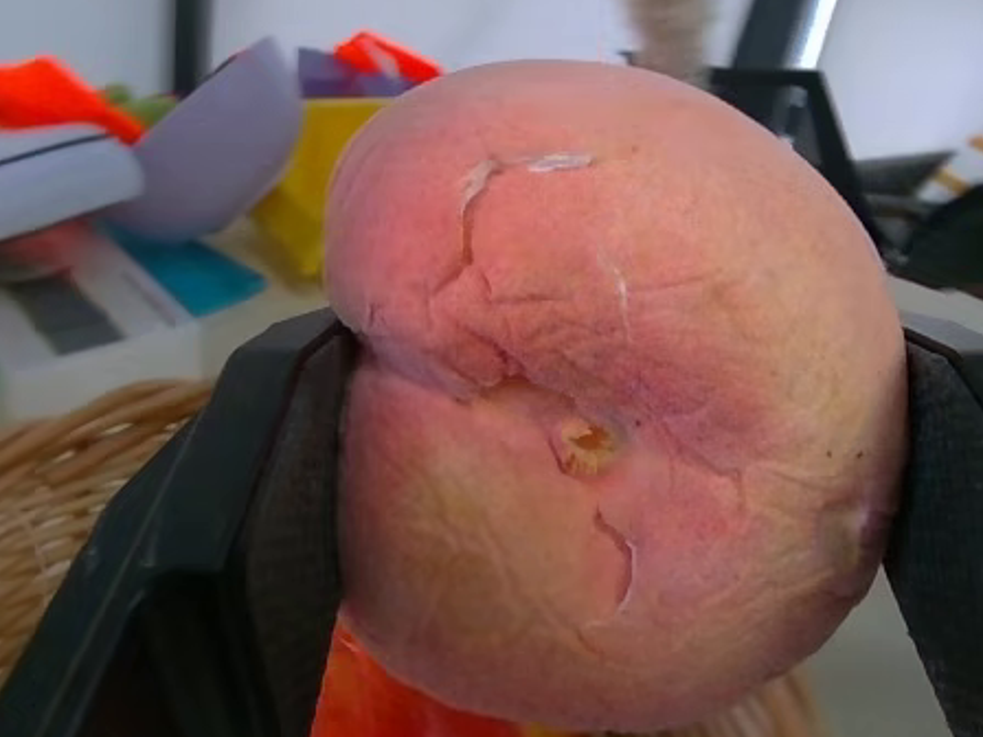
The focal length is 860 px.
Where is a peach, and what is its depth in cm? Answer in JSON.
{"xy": [626, 402], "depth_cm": 7.4}
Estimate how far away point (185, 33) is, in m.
0.799
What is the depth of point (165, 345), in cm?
40.3
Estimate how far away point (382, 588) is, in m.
0.083
